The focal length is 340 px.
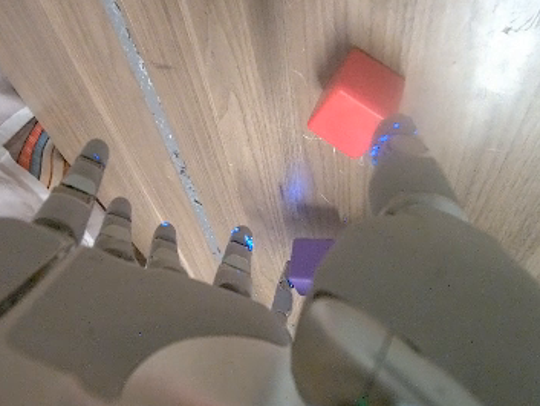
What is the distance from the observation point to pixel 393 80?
225 mm

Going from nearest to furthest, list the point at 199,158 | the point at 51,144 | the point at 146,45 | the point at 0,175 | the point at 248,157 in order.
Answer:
the point at 146,45 → the point at 248,157 → the point at 199,158 → the point at 0,175 → the point at 51,144

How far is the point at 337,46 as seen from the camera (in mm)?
231

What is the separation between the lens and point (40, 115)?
0.455 meters

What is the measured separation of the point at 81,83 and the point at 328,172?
28.8cm

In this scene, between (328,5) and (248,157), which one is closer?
(328,5)

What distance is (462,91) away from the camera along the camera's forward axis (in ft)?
0.740

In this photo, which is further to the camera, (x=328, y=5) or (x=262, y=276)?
(x=262, y=276)

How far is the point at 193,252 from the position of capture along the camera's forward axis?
585 millimetres

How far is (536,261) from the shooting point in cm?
30.7

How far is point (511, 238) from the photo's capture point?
0.298 m

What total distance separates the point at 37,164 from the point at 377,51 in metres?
0.499

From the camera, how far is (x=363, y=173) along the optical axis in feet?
0.998

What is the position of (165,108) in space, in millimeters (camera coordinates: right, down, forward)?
(-109, -91, 339)

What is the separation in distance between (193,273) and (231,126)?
1.331 feet

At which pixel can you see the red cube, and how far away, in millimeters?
[354,101], 208 millimeters

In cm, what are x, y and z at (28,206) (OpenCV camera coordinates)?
(-36.3, 0.5, 46.8)
